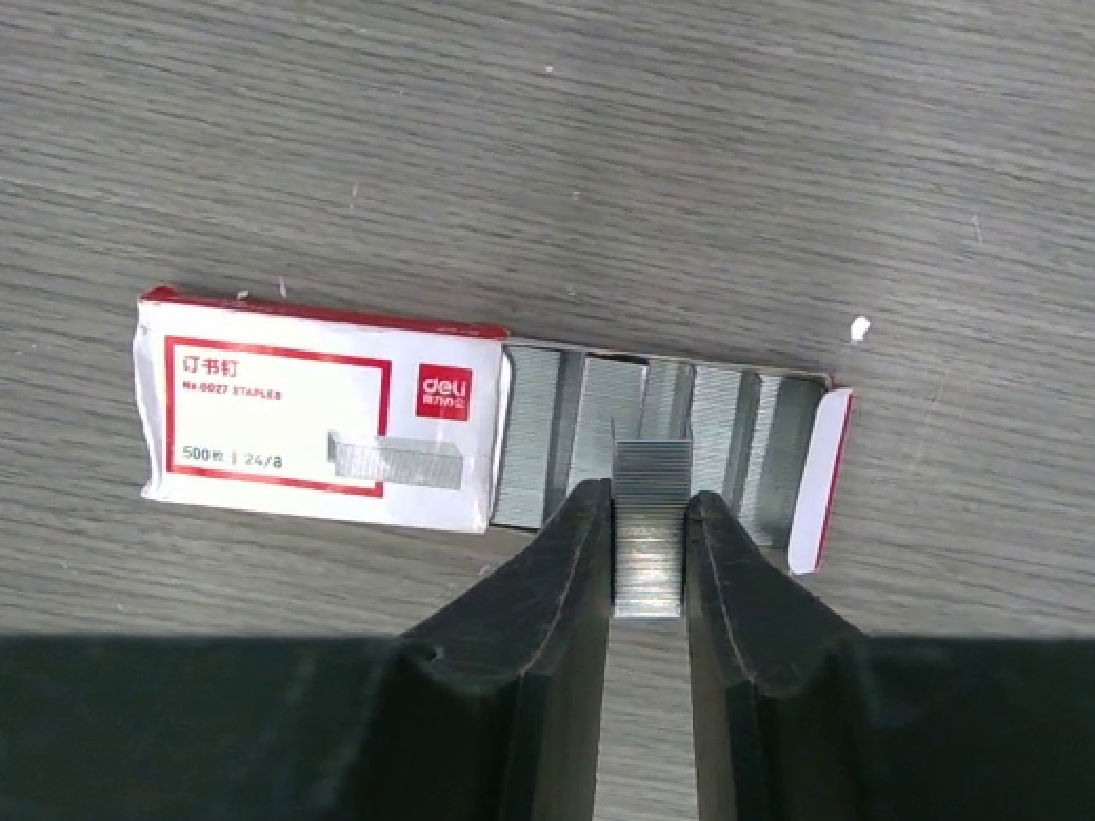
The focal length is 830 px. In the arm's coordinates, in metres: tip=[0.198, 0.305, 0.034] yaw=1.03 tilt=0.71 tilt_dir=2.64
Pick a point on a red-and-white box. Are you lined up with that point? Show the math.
Red-and-white box: pixel (276, 409)
Going straight down, the gripper lands at: (646, 509)
Error right in the picture ≈ -0.070 m
Error up in the picture ≈ 0.016 m
Picture right, in the arm's axes = (cos(yaw), sin(yaw)) = (cos(1.03), sin(1.03)) = (0.515, 0.857)
Picture up, in the arm's axes = (-sin(yaw), cos(yaw)) = (-0.857, 0.515)
Move = error right · picture right + error up · picture up = -0.070 · (0.515, 0.857) + 0.016 · (-0.857, 0.515) = (-0.050, -0.052) m
New position = tip + move = (0.198, 0.305) + (-0.050, -0.052) = (0.148, 0.253) m
Distance to move = √((-0.050)² + (-0.052)²) = 0.072 m
Lined up (within 0.02 m)? 0.072 ≥ 0.02, so no
